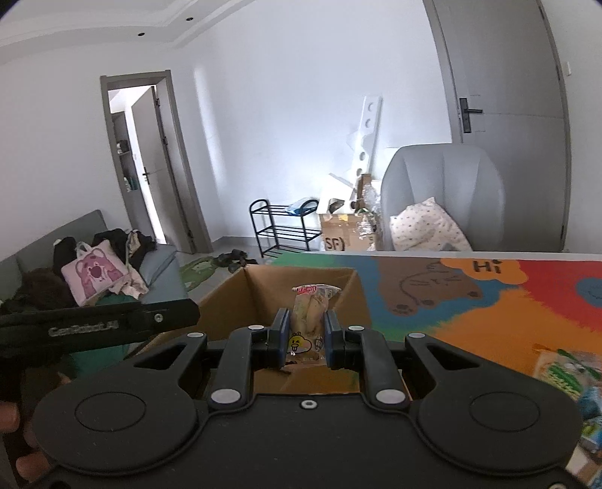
how far away is the surface at <509, 232> from the camera in this shot
Measure in cm.
156
how far away is the surface at <446, 322> from the camera in this shot
Measure in cm.
32
how far away is the surface at <222, 83> from the camera in this shot
Measure in cm.
225
